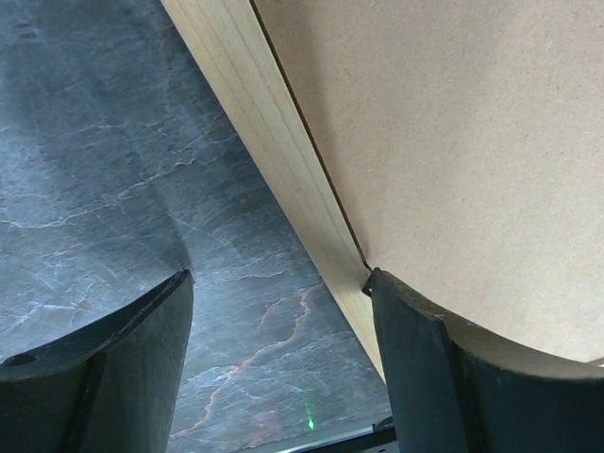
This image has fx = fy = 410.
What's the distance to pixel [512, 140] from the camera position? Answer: About 12.9 cm
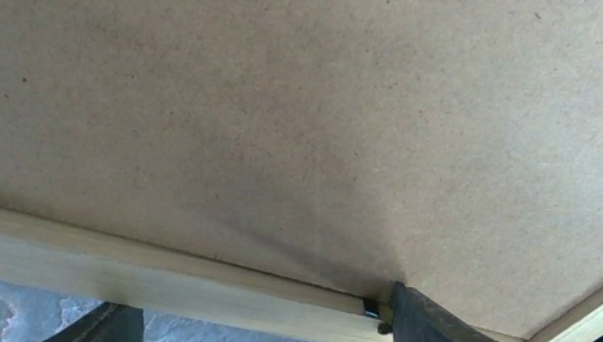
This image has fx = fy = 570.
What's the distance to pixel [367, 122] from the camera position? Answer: About 11.1 cm
